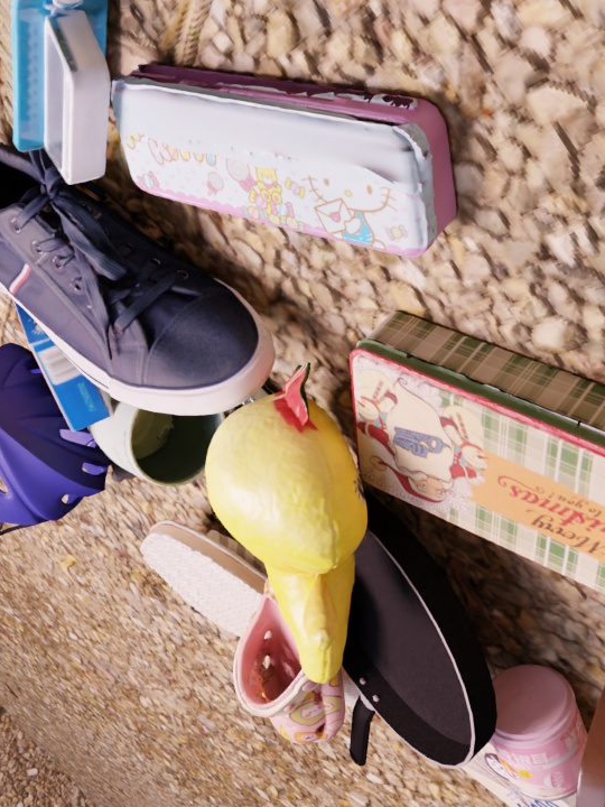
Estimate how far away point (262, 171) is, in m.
0.530
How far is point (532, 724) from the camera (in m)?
0.706
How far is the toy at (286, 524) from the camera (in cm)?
65.1
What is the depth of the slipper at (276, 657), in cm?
83.7
